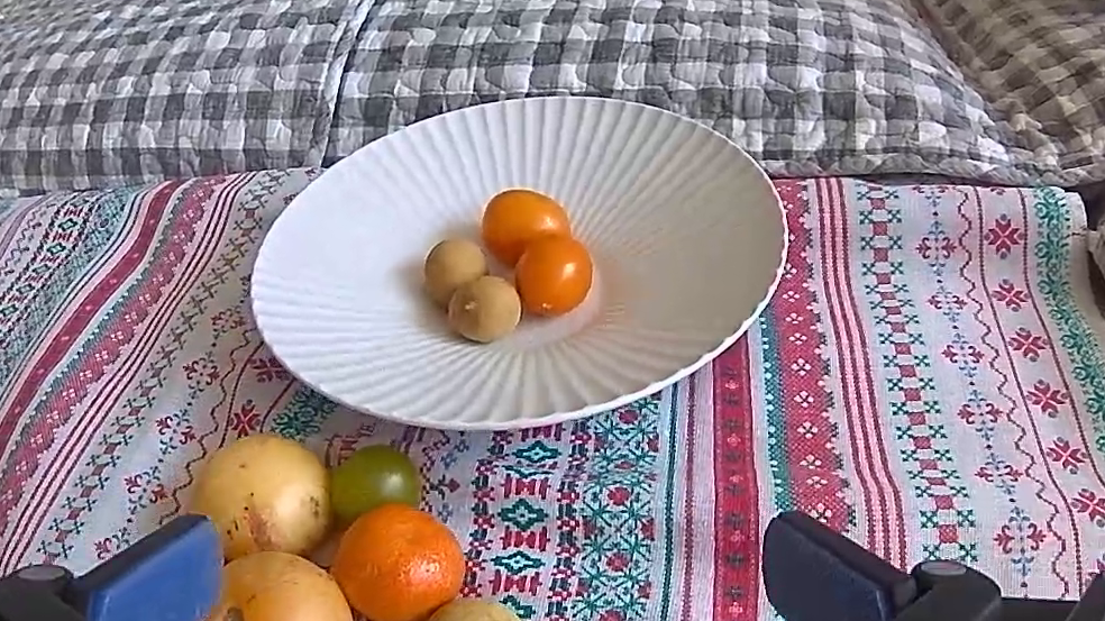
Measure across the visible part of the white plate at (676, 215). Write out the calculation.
True size ≈ 20.6 cm
Opposite edges: (253, 307), (784, 219)
Apparent size = √((784 − 253)² + (307 − 219)²) = 538 px
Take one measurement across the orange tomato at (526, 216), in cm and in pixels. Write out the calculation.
True size ≈ 3.4 cm
Opposite edges: (483, 242), (552, 201)
Apparent size = √((552 − 483)² + (242 − 201)²) = 80 px
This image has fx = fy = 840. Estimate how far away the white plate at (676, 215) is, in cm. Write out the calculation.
Depth = focal length × true size / apparent size = 840 × 20.6 / 538 = 32.2 cm
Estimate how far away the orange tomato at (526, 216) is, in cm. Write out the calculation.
Depth = focal length × true size / apparent size = 840 × 3.4 / 80 = 35.7 cm
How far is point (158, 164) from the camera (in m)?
0.47
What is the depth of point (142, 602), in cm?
10.0
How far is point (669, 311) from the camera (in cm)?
30.3
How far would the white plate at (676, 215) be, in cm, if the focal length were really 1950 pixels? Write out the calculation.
Depth = focal length × true size / apparent size = 1950 × 20.6 / 538 = 74.7 cm
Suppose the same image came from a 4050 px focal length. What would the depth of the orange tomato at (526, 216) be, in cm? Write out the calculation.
Depth = focal length × true size / apparent size = 4050 × 3.4 / 80 = 172.1 cm
